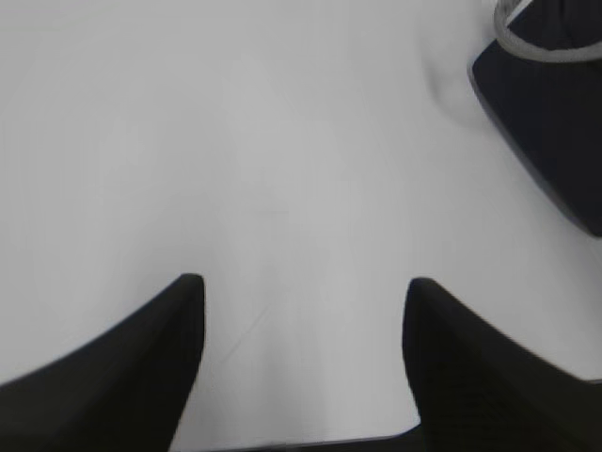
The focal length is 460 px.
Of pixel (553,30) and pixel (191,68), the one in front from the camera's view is pixel (553,30).
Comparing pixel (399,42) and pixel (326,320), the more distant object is pixel (399,42).
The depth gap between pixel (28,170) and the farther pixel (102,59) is 8.6 cm.
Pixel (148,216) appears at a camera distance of 42.2 cm.
